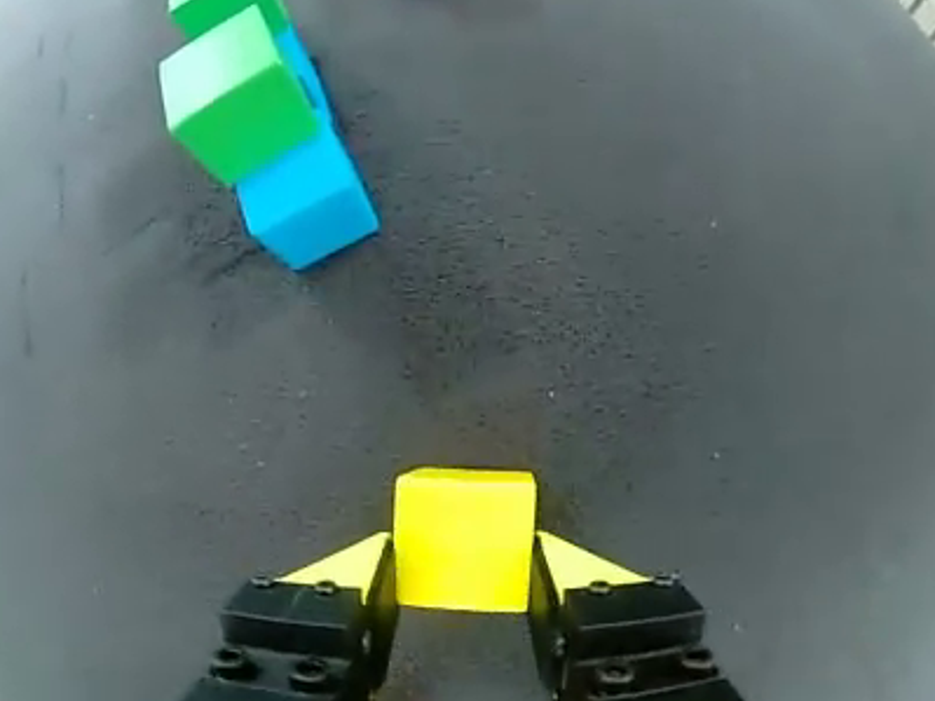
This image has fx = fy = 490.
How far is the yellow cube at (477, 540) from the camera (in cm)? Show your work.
Actual size ≈ 2.9 cm
Edge pixels: (394, 540), (533, 540)
Size in pixels = 533 − 394 = 139 px
Depth = focal length × actual size / size in pixels = 490 × 2.9 / 139 = 10.2 cm
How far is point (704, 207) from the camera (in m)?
0.135
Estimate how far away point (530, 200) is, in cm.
14.1
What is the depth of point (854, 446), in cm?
11.9
